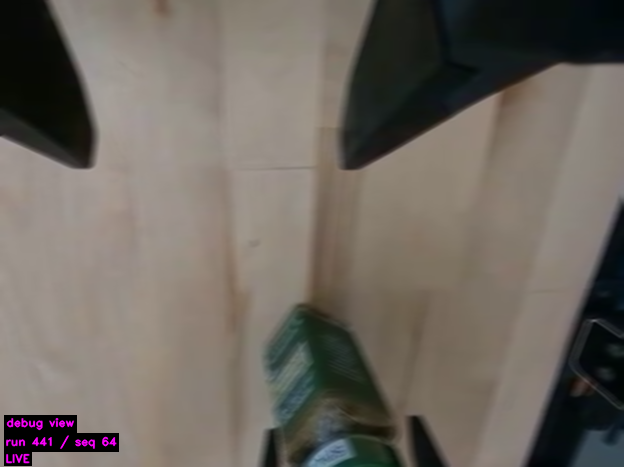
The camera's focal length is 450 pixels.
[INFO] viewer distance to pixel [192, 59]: 198 millimeters.
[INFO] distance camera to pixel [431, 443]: 197 millimeters.
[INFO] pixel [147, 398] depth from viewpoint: 274 millimeters.
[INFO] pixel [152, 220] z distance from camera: 226 millimeters.
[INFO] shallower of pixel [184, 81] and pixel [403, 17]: Pixel [403, 17].
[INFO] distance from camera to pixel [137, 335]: 254 millimeters.
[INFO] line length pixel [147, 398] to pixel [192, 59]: 207 millimeters.
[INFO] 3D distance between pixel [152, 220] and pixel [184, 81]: 72 millimeters.
